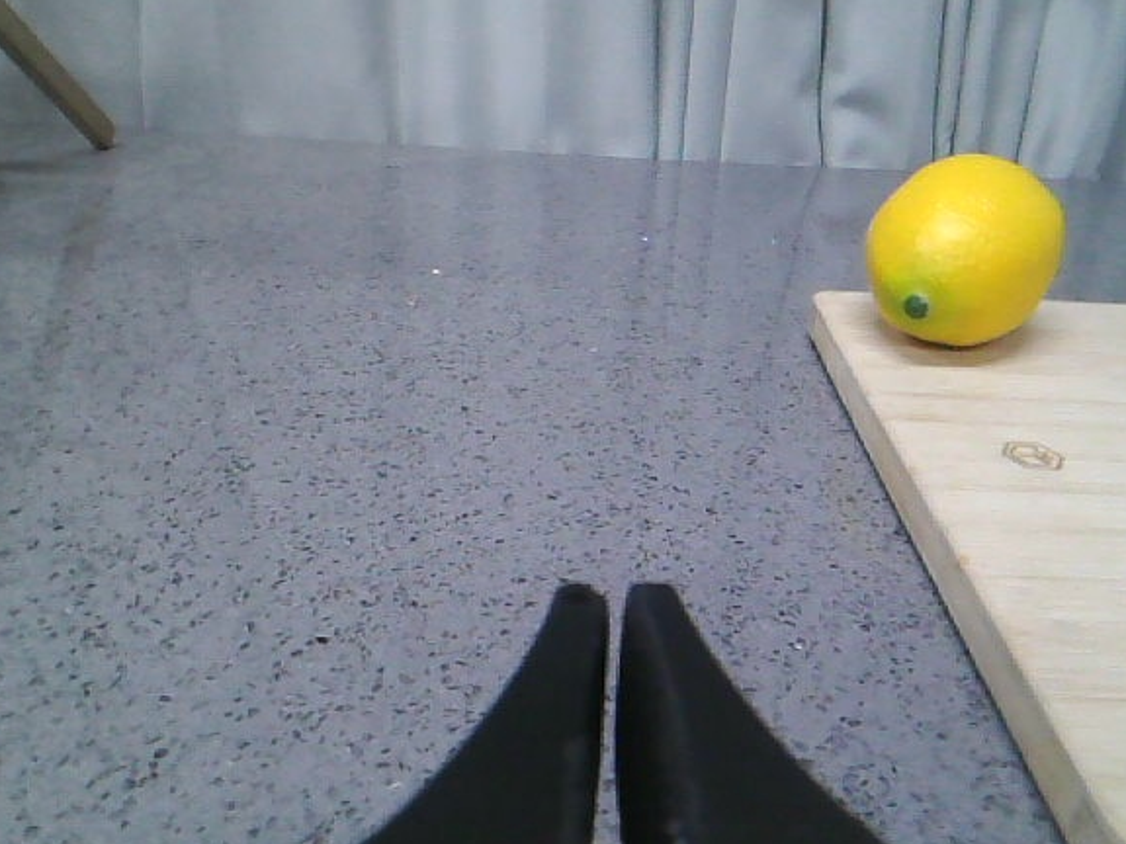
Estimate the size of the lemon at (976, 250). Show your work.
True size ≈ 6.7 cm
Opposite edges: (866, 250), (1064, 250)
Size in the image = 1064 − 866 = 198 px
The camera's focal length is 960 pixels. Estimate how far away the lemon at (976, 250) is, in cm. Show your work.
Depth = focal length × true size ÷ size in the image = 960 × 6.7 ÷ 198 = 32.5 cm
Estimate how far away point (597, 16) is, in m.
0.672
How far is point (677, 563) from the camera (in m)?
0.263
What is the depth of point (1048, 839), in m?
0.188
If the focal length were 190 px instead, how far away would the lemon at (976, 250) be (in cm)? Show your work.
Depth = focal length × true size ÷ size in the image = 190 × 6.7 ÷ 198 = 6.4 cm
